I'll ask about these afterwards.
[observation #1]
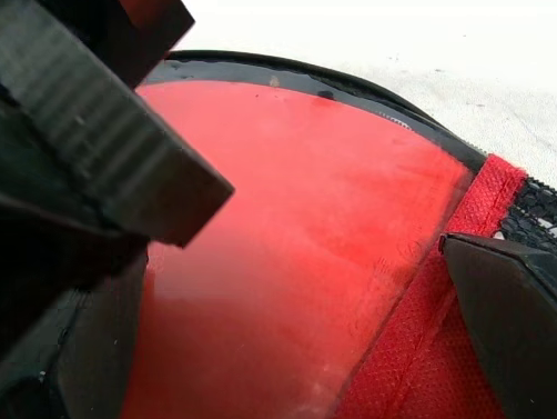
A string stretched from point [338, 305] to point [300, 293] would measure 0.01 m.
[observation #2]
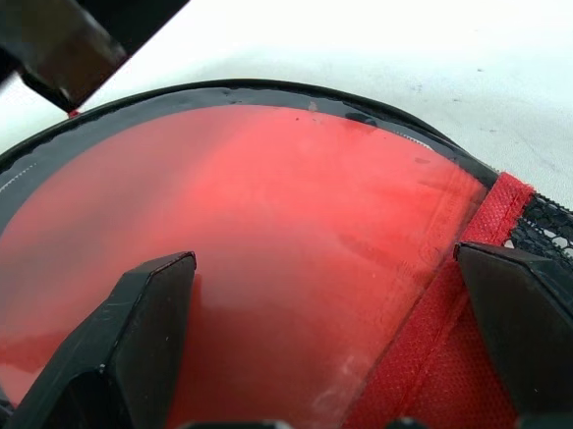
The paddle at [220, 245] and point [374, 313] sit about 0.05 m from each other.
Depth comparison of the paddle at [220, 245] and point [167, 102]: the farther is point [167, 102].
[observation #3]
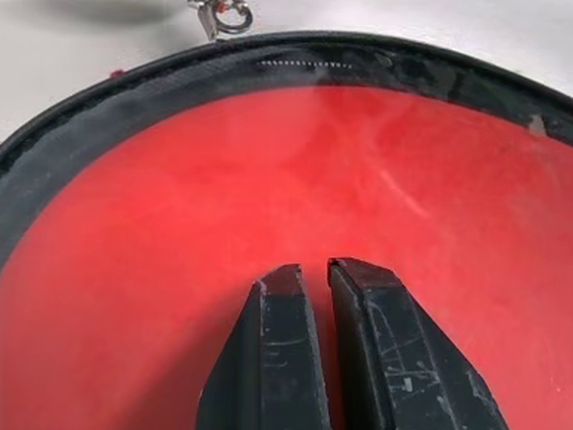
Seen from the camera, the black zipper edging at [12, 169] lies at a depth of 0.11 m.
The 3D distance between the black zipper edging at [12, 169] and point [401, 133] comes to 0.09 m.
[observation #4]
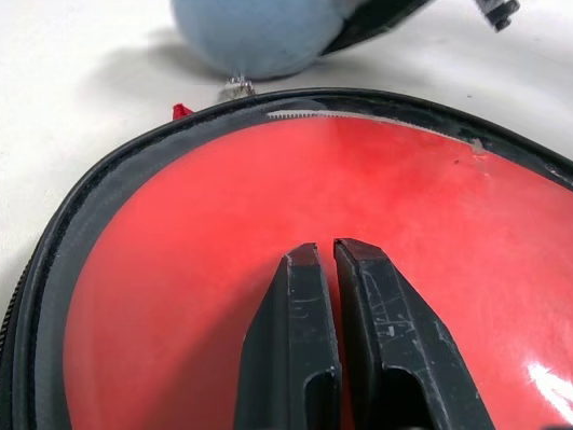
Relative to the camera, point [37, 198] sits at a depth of 0.15 m.
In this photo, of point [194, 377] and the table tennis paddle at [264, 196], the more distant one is the table tennis paddle at [264, 196].
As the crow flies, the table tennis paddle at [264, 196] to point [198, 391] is 0.06 m.
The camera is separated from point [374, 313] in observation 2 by 0.10 m.
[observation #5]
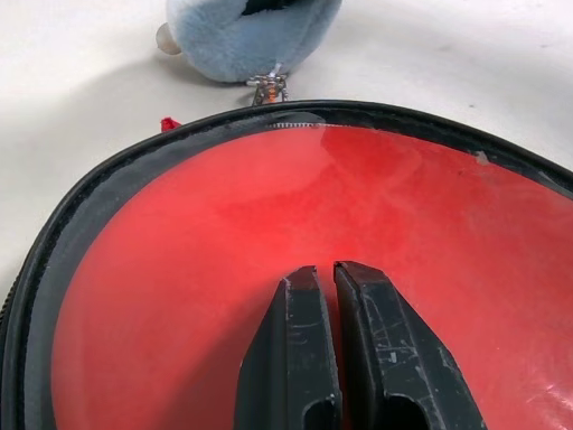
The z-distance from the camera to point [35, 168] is 0.15 m.
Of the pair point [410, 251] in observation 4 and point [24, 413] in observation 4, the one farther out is point [410, 251] in observation 4.
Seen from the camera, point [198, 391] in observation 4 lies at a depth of 0.09 m.
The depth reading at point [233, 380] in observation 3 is 0.07 m.
